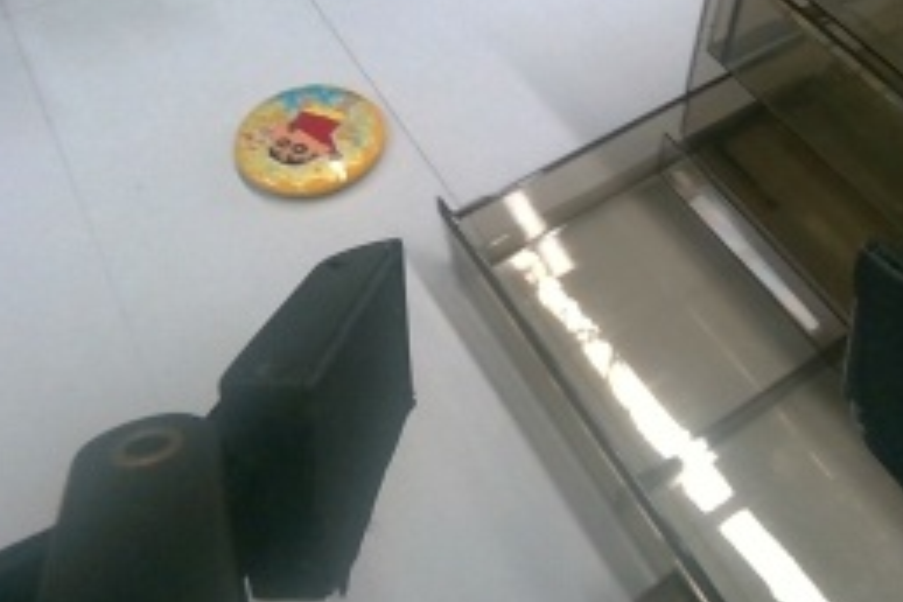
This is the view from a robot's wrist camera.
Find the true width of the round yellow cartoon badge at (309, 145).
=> 4.3 centimetres
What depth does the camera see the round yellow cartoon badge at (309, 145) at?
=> 22.3 centimetres
